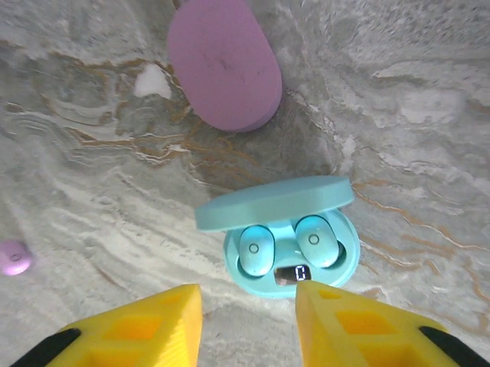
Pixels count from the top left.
Q1. To get to the pink earbud, must the pink case @ (x=223, y=61) move right or left in the picture?
A1. left

Q2. The pink earbud is where the smooth teal oval plastic case @ (x=274, y=206) needs to go. Does it have to move closer to the camera or farther from the camera?
A2. farther

Q3. Keeping the smooth teal oval plastic case @ (x=274, y=206) where it is, which way must the pink earbud be moved to reach it, right or left?
A3. right

Q4. Which vertical direction in the frame gets the pink case @ (x=223, y=61) over to the smooth teal oval plastic case @ (x=274, y=206)?
A4. down

Q5. The pink case @ (x=223, y=61) stays put; to reach it, must the pink earbud move farther from the camera or closer to it?
A5. closer

Q6. Which way does the pink case @ (x=223, y=61) have to go in the picture to reach the pink earbud? Up or down?
A6. down

